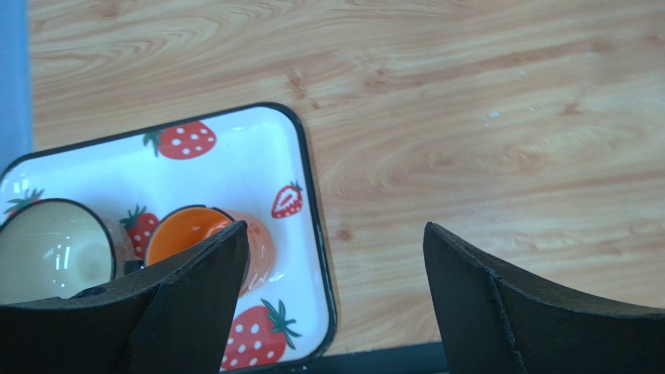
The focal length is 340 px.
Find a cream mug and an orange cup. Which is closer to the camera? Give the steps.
Cream mug: pixel (47, 249), depth ≈ 33.6 cm
Orange cup: pixel (187, 230), depth ≈ 30.3 cm
Depths: 30.3 < 33.6
Answer: orange cup
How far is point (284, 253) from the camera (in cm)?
34.5
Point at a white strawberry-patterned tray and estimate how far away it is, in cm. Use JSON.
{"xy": [234, 148], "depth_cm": 36.5}
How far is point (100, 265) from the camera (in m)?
0.35
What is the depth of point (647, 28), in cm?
34.0
